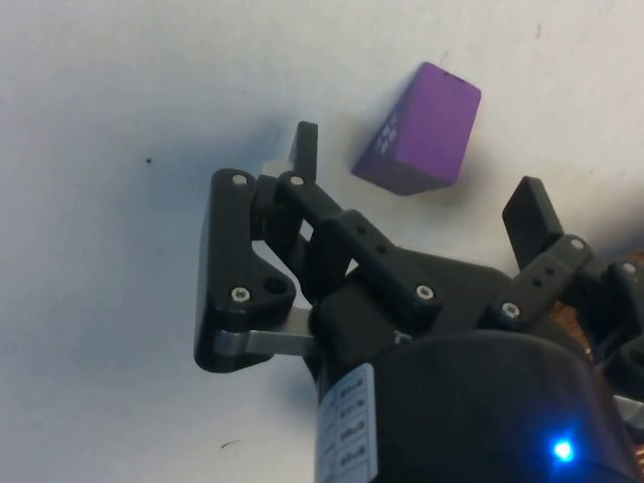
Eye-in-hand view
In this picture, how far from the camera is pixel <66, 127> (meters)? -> 0.257 m.
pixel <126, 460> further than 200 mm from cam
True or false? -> True.
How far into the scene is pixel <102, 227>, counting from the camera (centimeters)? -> 29.1 cm.
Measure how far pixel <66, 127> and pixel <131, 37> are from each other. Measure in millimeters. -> 51 mm.
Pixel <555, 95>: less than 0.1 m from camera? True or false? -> False.
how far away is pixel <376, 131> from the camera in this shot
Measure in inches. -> 10.3 in.
